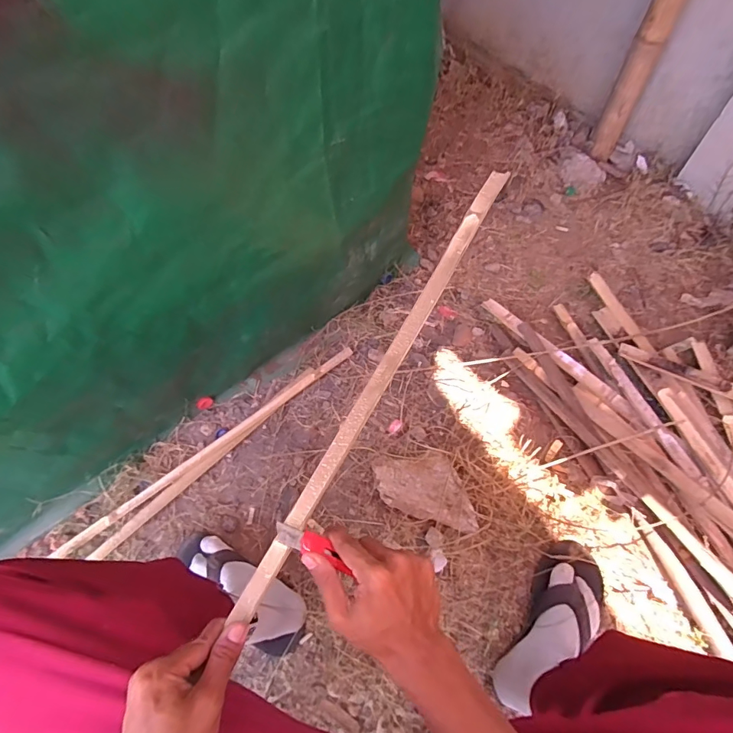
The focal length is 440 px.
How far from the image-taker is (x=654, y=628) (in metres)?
0.711

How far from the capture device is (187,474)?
0.862m

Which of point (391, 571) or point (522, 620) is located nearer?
point (391, 571)

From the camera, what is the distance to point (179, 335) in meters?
0.659

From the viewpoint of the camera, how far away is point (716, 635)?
67.9 cm

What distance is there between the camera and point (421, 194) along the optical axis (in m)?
1.252

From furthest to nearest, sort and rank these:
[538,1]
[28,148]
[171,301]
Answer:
[538,1] → [171,301] → [28,148]

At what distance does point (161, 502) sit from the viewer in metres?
0.841

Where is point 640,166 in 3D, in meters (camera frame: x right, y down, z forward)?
(0.756, -0.553, 1.212)

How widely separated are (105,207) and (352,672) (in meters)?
0.748

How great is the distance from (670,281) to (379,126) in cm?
82.0

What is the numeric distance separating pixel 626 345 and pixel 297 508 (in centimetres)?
78.6

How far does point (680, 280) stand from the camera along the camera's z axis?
3.373 ft

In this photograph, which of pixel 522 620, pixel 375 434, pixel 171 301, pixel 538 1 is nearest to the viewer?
pixel 171 301

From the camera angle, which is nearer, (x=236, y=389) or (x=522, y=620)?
(x=522, y=620)

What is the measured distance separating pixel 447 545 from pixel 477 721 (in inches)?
16.90

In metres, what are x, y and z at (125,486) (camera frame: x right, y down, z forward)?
(-0.463, 0.230, 0.844)

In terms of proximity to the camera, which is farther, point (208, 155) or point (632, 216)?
point (632, 216)

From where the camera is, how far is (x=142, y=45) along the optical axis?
14.87 inches

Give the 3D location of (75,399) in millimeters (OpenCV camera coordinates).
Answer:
(-405, 46, 611)

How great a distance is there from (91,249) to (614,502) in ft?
2.920

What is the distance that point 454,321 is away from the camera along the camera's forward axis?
1.020 m

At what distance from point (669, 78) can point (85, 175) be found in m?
1.375
